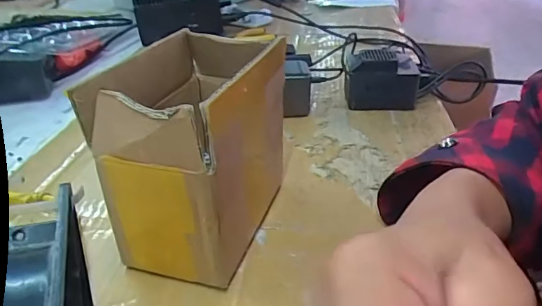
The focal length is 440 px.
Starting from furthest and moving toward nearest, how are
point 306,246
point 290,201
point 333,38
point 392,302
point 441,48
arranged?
point 441,48, point 333,38, point 290,201, point 306,246, point 392,302

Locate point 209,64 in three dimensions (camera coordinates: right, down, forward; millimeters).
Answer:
(-47, -68, 340)

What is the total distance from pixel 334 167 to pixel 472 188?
0.601 feet

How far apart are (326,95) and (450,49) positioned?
50.44 inches

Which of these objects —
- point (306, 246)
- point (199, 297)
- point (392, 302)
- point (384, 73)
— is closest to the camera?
point (392, 302)

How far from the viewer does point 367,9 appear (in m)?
0.89

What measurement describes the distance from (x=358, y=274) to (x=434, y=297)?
24 mm

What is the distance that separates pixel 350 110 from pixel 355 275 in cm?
38.4

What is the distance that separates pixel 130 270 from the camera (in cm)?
29.1

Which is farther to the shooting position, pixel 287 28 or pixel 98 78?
pixel 287 28

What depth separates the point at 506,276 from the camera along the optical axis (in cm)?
13.5

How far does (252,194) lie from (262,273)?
0.06 m

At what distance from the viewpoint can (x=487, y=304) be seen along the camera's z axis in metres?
0.13

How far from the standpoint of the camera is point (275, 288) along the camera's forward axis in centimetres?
27.9

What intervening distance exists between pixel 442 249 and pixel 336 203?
208 mm

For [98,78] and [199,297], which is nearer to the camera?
[98,78]

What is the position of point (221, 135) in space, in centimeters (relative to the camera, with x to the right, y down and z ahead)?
(-2.6, -0.9, 23.3)

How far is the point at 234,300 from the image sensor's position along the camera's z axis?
0.891 ft

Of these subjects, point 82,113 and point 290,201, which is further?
point 290,201

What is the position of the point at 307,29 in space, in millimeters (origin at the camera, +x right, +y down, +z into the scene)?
(63, -215, 774)

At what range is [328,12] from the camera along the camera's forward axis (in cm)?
88.9

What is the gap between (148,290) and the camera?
0.919 feet

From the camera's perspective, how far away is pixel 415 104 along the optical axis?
0.50m
